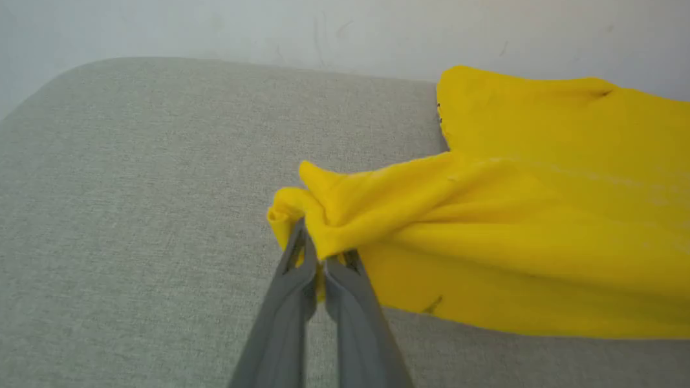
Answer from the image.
(1) between pixel (215,87) and pixel (514,360) which is further from camera
Solution: pixel (215,87)
(2) Taking pixel (149,242) as the closer one, how much farther is pixel (444,147)? Measure in m.
Solution: 0.078 metres
(3) Pick the farther one: pixel (594,20) or pixel (264,94).
Solution: pixel (594,20)
(4) What is the depth value of pixel (103,337)? Measure in m.
Solution: 0.151 metres
